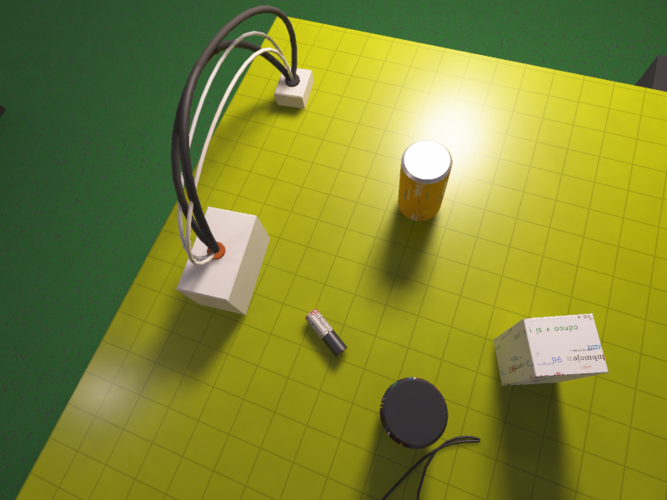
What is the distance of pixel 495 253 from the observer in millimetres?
633

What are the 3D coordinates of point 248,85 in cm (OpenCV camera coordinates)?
(-15.6, -30.1, 79.4)

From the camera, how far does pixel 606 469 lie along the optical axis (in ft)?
1.718

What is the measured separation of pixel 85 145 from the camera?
1831 mm

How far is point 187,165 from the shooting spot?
49.0 cm

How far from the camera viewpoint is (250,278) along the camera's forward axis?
626 mm

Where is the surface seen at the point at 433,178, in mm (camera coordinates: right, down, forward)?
(126, -90, 551)

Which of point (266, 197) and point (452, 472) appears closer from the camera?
point (452, 472)

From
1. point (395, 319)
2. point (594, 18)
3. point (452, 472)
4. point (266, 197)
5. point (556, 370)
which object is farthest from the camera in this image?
point (594, 18)

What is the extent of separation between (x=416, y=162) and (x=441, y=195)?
0.071m

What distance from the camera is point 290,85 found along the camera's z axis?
0.739 meters

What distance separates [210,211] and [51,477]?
41.7cm

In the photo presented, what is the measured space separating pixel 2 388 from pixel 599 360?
70.42 inches

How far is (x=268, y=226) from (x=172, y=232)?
15.9 cm

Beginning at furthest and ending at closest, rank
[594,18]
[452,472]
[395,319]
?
[594,18] → [395,319] → [452,472]

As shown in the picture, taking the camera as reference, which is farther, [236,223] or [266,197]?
[266,197]

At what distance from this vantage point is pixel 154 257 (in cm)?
68.7

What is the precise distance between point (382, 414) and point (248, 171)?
0.452 metres

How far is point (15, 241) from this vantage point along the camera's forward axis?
1695 millimetres

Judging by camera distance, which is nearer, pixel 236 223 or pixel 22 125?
pixel 236 223

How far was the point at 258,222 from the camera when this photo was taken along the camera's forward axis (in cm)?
61.2

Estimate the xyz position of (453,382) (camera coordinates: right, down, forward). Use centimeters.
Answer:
(16.0, 17.6, 57.6)

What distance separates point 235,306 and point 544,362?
381 mm
